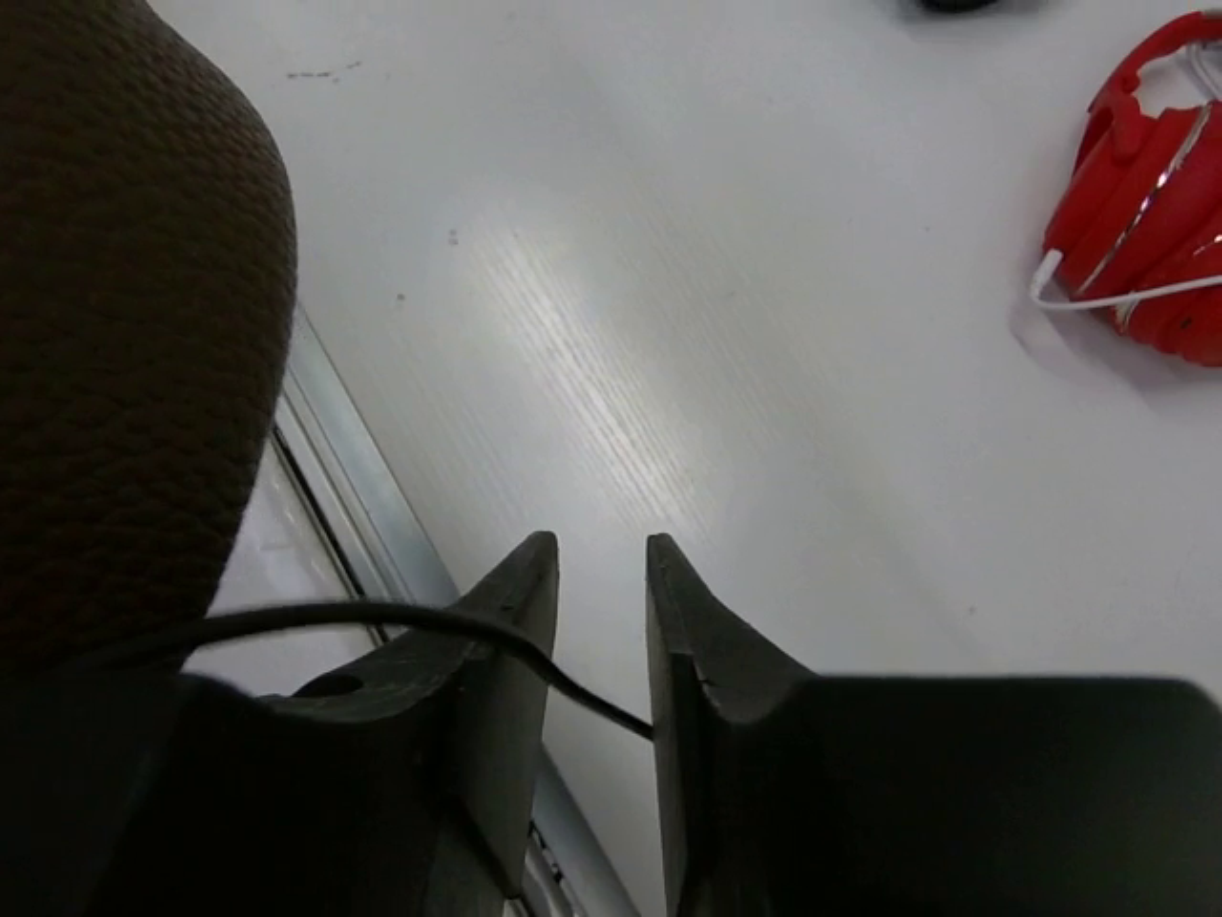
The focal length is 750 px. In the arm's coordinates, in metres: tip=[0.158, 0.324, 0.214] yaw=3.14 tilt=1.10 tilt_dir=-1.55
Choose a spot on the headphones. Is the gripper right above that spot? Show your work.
Headphones: pixel (1135, 230)
Spot straight below the gripper: (635, 592)
Error right in the picture ≈ 0.207 m
Error up in the picture ≈ 0.142 m
Picture right, in the arm's axes = (cos(yaw), sin(yaw)) = (cos(3.14), sin(3.14)) = (-1.000, 0.002)
Picture up, in the arm's axes = (-sin(yaw), cos(yaw)) = (-0.002, -1.000)
Move = error right × picture right + error up × picture up = 0.207 × (-1.000, 0.002) + 0.142 × (-0.002, -1.000) = (-0.207, -0.142) m
Target = tip + move = (0.158, 0.324) + (-0.207, -0.142) = (-0.049, 0.182) m
Distance to move = √((-0.207)² + (-0.142)²) = 0.251 m
Lined up (within 0.02 m)? 0.251 ≥ 0.02, so no
